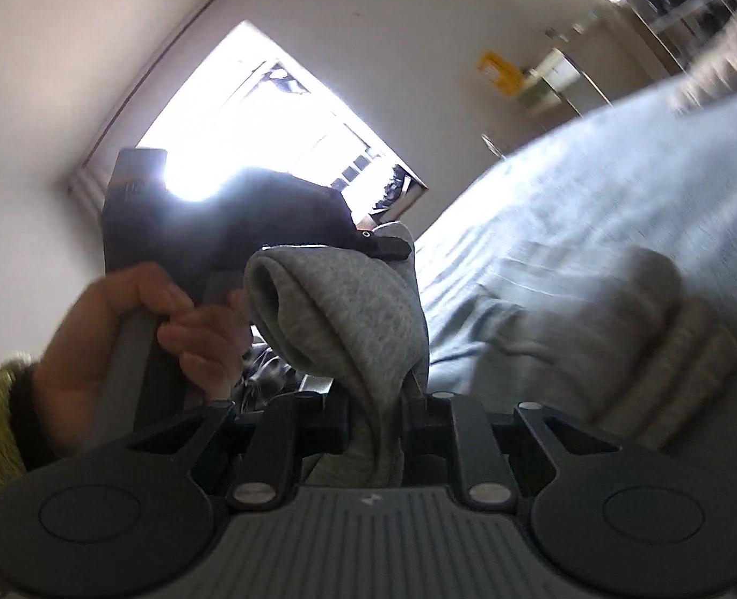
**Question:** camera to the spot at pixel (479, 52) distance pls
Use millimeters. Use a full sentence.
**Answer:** The spot at pixel (479, 52) is at a depth of 1978 millimeters.

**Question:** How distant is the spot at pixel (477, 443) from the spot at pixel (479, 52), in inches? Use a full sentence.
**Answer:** The spot at pixel (477, 443) lies at a distance from the spot at pixel (479, 52) of about 98.3 inches.

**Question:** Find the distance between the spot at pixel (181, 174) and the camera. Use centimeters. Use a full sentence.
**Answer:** The estimated depth of the spot at pixel (181, 174) from the camera is 280.5 centimeters.

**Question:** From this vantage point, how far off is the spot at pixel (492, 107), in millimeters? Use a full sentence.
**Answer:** From the viewpoint of this photo, the spot at pixel (492, 107) is 2055 millimeters away.

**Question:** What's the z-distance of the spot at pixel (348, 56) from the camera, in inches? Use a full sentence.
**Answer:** The spot at pixel (348, 56) has a depth from the camera of 84.0 inches.

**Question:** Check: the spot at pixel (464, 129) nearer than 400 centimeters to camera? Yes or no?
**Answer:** Yes.

